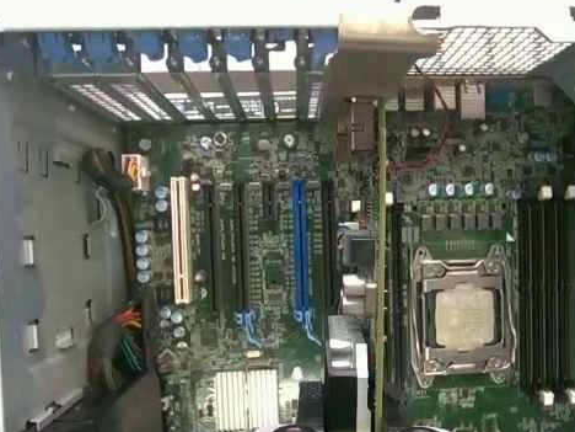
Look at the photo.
camera proximity the point at (541,265) vs the gpu at pixel (353,364) - the gpu at pixel (353,364)
the point at (344,387) camera depth - 11.9 cm
real distance the gpu at pixel (353,364) to the CPU socket at pixel (463,315) - 24.0 cm
farther one between the CPU socket at pixel (463,315) and the point at (44,134) - the CPU socket at pixel (463,315)
lens-to-point at (538,229) distance - 33.8 cm
the point at (156,191) observed depth - 34.2 cm
